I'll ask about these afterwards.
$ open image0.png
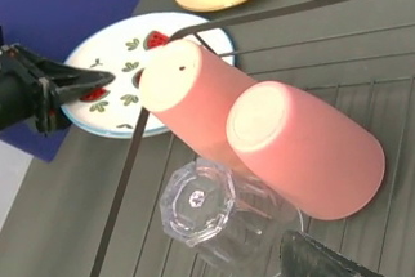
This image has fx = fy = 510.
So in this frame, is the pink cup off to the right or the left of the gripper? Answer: right
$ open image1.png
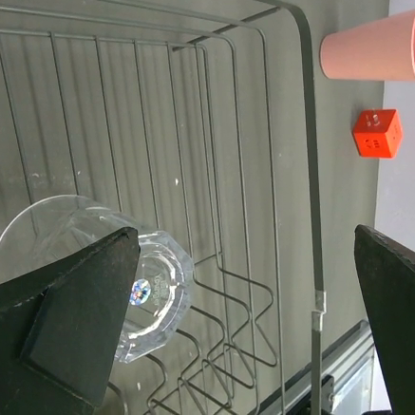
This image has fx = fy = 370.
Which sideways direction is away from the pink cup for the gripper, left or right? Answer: left
